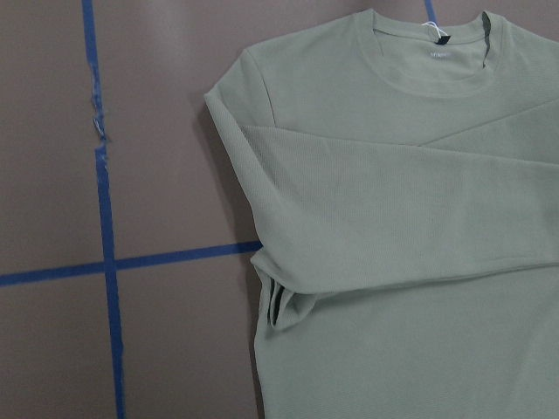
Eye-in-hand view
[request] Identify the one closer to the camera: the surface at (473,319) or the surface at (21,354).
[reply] The surface at (21,354).
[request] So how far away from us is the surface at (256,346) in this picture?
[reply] 0.374 m.
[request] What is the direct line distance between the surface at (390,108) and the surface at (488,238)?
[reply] 0.182 m.
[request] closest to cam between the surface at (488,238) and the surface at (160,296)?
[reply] The surface at (160,296).
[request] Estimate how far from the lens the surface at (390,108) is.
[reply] 0.463 m.
